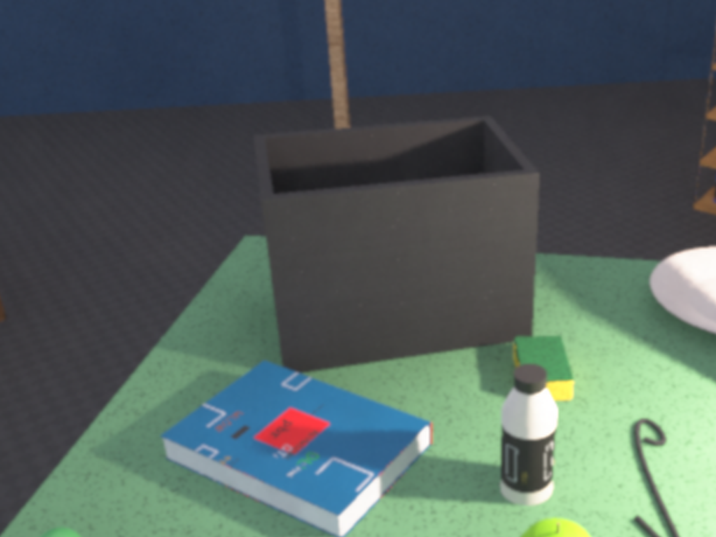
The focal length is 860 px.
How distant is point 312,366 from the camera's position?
1.015 meters

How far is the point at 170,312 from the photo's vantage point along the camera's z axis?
2.363 metres

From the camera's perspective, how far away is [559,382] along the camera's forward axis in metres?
0.921

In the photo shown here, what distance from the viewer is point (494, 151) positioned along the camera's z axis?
1.068 metres

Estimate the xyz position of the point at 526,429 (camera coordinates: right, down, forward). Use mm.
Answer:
(149, 144, 756)

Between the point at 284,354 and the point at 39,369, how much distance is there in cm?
134.5

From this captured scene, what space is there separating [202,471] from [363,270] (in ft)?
0.873

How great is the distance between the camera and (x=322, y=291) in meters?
0.971

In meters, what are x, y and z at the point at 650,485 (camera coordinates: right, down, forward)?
(0.279, 0.209, 0.799)

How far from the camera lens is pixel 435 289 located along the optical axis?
990mm

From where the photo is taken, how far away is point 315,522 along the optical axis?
2.622ft

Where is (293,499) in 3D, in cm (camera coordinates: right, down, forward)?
(-5.7, 21.1, 80.5)

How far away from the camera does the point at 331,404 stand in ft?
2.992

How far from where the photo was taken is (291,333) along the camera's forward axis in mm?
990
